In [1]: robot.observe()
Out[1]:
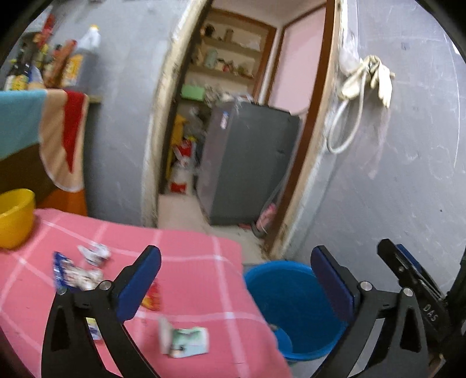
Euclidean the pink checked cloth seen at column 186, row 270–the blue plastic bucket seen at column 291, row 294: 35.0 centimetres.
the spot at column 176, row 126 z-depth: 141.3 centimetres.
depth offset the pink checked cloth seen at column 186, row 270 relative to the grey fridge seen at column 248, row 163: -88.6 centimetres.
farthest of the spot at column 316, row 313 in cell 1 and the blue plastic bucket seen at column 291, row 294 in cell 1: The blue plastic bucket seen at column 291, row 294 in cell 1.
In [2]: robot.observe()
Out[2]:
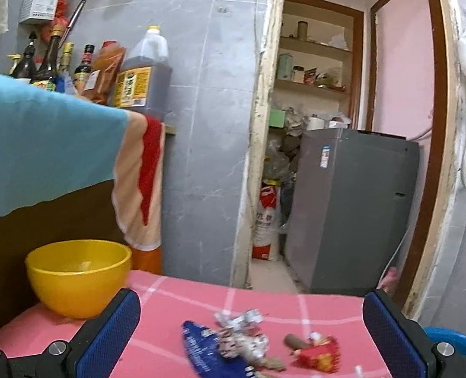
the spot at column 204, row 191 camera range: 73.5 centimetres.
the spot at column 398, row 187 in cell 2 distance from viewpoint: 110.2 centimetres.
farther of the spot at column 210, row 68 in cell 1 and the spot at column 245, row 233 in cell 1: The spot at column 210, row 68 in cell 1.
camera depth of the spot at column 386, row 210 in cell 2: 111.5 centimetres.
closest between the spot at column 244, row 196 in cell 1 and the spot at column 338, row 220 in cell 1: The spot at column 338, row 220 in cell 1.
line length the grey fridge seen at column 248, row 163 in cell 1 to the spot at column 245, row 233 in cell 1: 49.8 centimetres.
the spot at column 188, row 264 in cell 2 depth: 76.8 centimetres.
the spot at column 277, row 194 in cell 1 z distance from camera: 125.4 centimetres.
